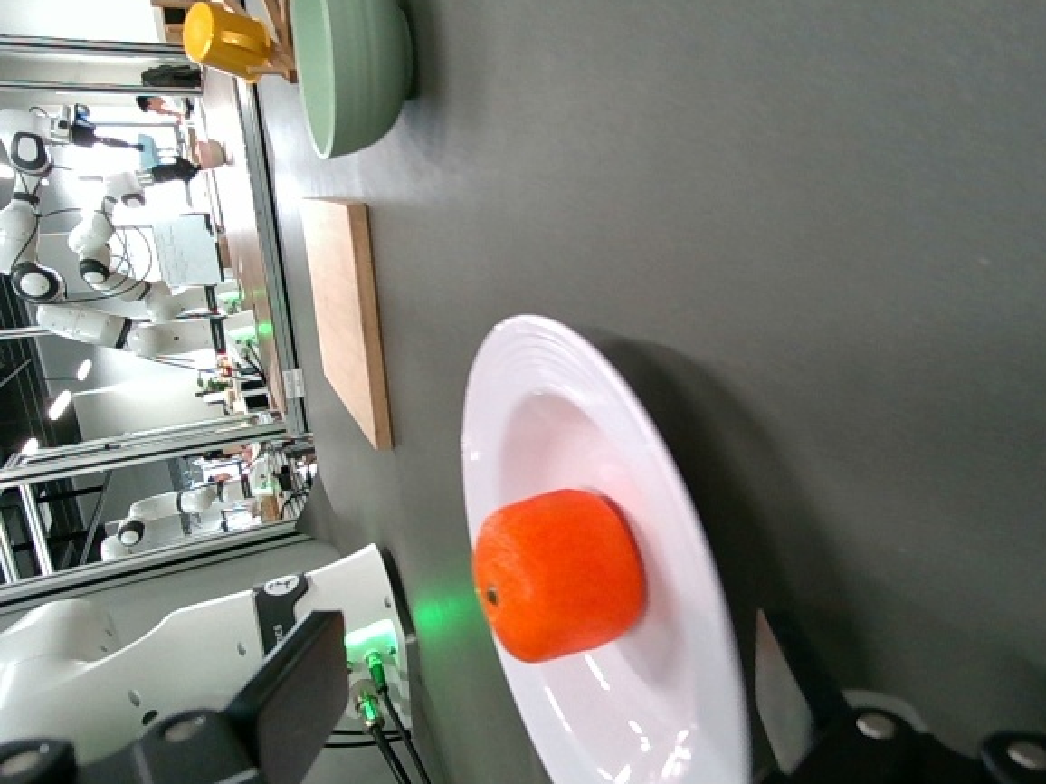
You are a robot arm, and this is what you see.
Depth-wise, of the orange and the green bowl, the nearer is the orange.
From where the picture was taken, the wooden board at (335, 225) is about 67.6 cm away.
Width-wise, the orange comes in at 6.3 cm.
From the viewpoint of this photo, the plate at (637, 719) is 26.9 cm away.
